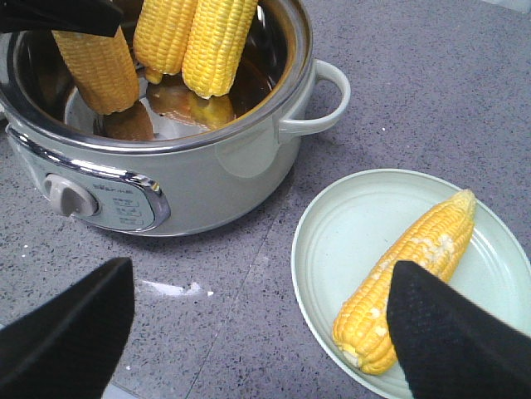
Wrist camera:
how far away is the corn at pixel column 98, row 61 from the camera in this shot
Tell me briefly. Answer: I'd say 31.9 centimeters.
Is the tool tip left of the light green plate? Answer: Yes.
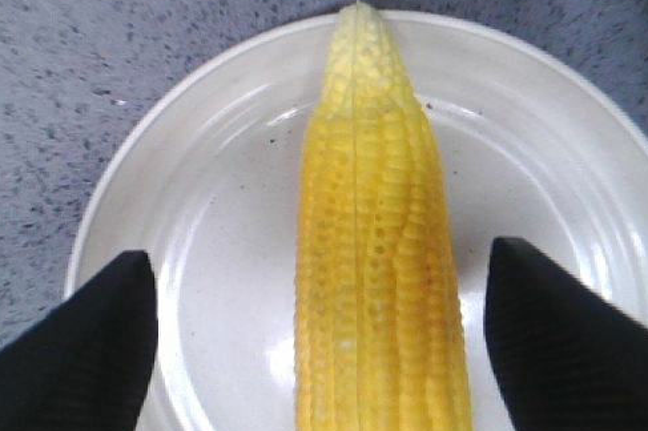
how far away is the corn from the camera in this shot
Tell me briefly. Answer: I'd say 17.8 centimeters.
Is the tool tip left of the corn? Answer: Yes.
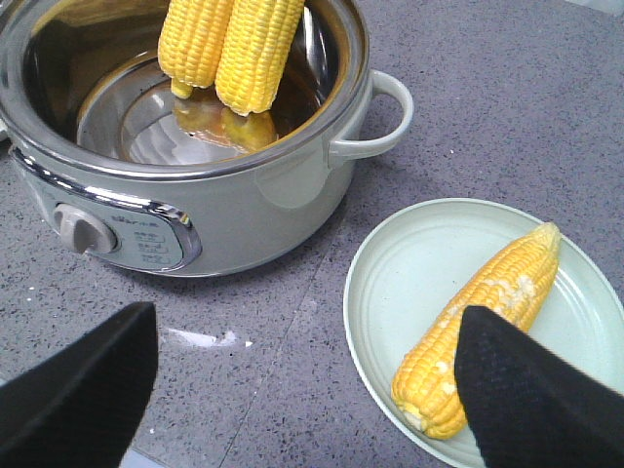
how far away is the corn at pixel column 263, row 24 from the camera in this shot
Tell me briefly. Answer: I'd say 33.5 centimeters.
Is the tool tip left of the corn at pixel column 263, row 24? Answer: No.
